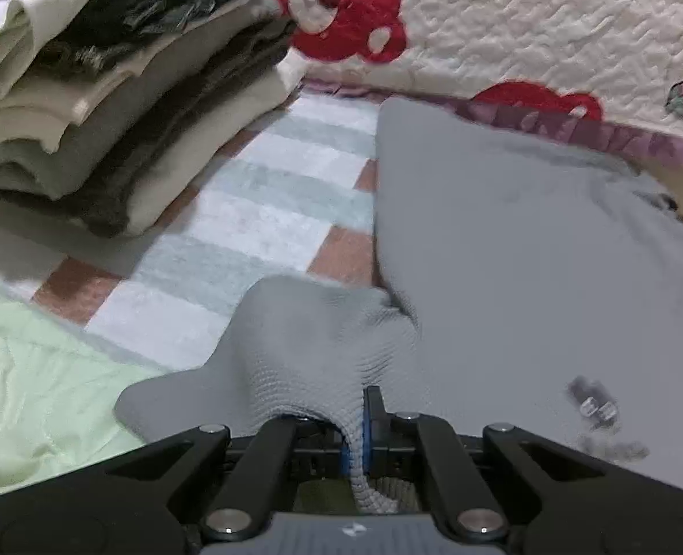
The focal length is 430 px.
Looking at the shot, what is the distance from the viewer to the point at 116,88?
26.4 cm

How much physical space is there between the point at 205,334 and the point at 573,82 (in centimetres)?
55.5

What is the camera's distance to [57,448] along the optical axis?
0.183 metres

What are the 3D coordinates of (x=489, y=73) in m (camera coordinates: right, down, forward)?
(0.203, -0.284, 0.526)

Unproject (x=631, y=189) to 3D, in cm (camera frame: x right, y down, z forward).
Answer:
(38.0, -12.1, 46.7)

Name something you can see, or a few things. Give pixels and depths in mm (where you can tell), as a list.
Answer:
- grey waffle-knit shirt (520,263)
- checked mat (244,211): 390 mm

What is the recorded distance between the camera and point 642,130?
1.589 ft

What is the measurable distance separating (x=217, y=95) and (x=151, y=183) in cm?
11.8

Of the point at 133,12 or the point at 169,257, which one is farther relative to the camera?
the point at 169,257

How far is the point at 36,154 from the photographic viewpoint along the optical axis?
0.234m

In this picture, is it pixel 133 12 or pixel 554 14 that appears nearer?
pixel 133 12

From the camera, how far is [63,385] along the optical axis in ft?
0.696

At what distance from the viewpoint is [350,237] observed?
383mm

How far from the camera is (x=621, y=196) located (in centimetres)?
44.3

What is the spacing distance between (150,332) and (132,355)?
2.3cm

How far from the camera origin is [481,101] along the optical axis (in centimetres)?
55.7

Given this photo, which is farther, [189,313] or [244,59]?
[244,59]

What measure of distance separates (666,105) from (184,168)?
0.627 m
